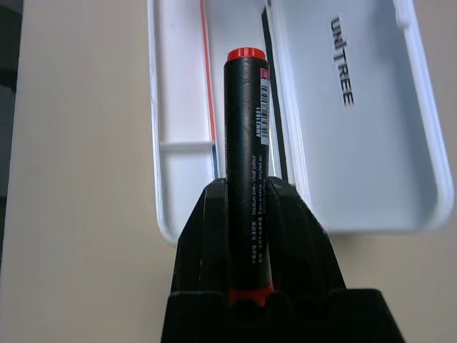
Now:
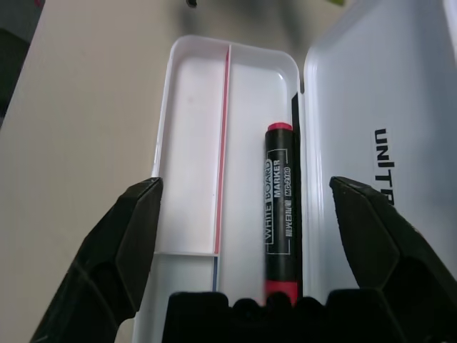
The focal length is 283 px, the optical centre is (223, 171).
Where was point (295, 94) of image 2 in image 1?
[264, 9]
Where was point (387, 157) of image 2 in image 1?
[341, 40]
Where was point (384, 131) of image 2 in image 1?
[338, 19]
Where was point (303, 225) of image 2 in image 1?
[282, 116]
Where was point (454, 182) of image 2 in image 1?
[384, 38]
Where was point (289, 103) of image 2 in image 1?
[259, 20]
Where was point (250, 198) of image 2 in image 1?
hidden
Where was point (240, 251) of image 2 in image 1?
hidden
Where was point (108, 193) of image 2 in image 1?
[117, 109]
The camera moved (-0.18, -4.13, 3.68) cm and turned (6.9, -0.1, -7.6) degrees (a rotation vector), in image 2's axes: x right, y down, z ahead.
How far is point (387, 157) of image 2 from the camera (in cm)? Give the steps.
Match in image 1: (341, 40)
Lens distortion: small
With the camera's turn undone = (341, 40) rotated by (-6.9, 0.1, 7.6) degrees = (350, 95)
Parallax in y = 95 − 157 = -62 px
Pixels from centre = 95 − 171 = -76 px
Depth = (focal length × move down − pixels from centre × move ahead) ÷ parallax = (283 × (-4.13) − (-76) × 3.68) ÷ (-62) = (-1168.79 − (-279.68)) ÷ (-62) = -889.11 ÷ (-62) = 14.3 cm
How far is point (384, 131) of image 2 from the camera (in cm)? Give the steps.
Match in image 1: (338, 19)
Lens distortion: small
With the camera's turn undone = (338, 19) rotated by (-6.9, 0.1, 7.6) degrees = (349, 76)
Parallax in y = 76 − 131 = -55 px
Pixels from centre = 76 − 171 = -95 px
Depth = (focal length × move down − pixels from centre × move ahead) ÷ parallax = (283 × (-4.13) − (-95) × 3.68) ÷ (-55) = (-1168.79 − (-349.6)) ÷ (-55) = -819.19 ÷ (-55) = 14.9 cm
